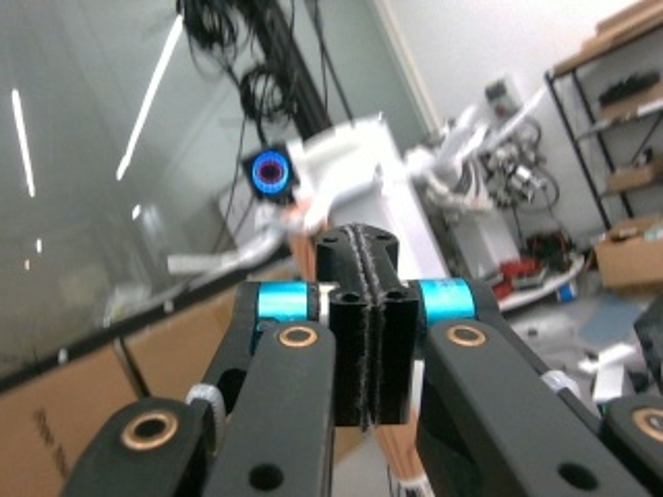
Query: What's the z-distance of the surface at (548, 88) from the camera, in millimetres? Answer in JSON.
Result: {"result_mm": 2982}
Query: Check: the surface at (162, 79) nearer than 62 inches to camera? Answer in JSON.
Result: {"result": false}
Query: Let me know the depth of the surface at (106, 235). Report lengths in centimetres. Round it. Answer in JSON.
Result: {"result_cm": 250}
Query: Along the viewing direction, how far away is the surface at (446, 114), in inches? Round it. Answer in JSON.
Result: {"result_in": 144}
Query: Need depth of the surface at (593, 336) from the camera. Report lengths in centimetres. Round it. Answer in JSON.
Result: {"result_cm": 217}
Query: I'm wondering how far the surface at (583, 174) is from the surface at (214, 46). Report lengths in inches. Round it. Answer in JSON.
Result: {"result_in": 98}
